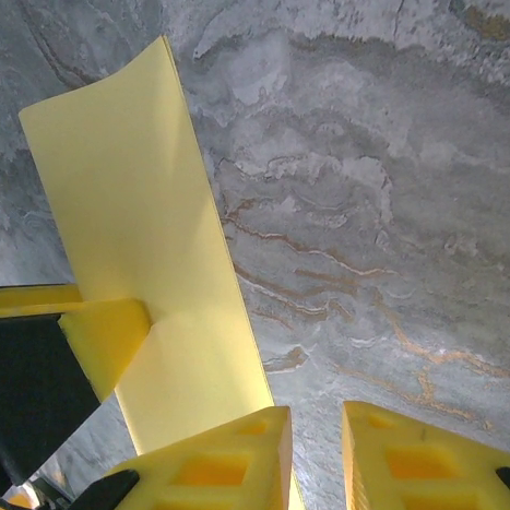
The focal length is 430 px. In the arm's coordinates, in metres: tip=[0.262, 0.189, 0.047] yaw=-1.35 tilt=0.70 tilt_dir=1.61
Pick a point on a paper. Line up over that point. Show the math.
Paper: at (147, 251)
Going straight down, the gripper lands at: (394, 359)
Offset right in the image ~ -0.113 m
Offset up in the image ~ 0.012 m
Image right, in the arm's axes = (cos(yaw), sin(yaw)) = (cos(-1.35), sin(-1.35)) = (0.219, -0.976)
Image up, in the arm's axes = (-sin(yaw), cos(yaw)) = (0.976, 0.219)
Move = offset right * image right + offset up * image up = -0.113 * (0.219, -0.976) + 0.012 * (0.976, 0.219) = (-0.013, 0.113) m
Goal = tip + move = (0.262, 0.189) + (-0.013, 0.113) = (0.249, 0.302) m
Length of the move = sqrt((-0.013)**2 + 0.113**2) = 0.114 m
Lined up before the move (within 0.02 m)? 0.114 >= 0.02, so no
